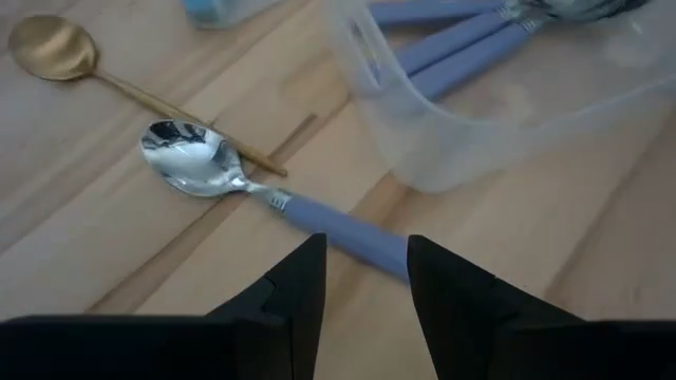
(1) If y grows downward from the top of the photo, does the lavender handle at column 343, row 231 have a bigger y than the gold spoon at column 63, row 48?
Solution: yes
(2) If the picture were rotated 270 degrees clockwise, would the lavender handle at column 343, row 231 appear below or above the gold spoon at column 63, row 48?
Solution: above
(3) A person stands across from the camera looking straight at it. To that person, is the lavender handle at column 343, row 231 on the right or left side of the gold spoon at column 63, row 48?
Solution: left
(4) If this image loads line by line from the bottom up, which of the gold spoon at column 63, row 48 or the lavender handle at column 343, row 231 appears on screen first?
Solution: the lavender handle
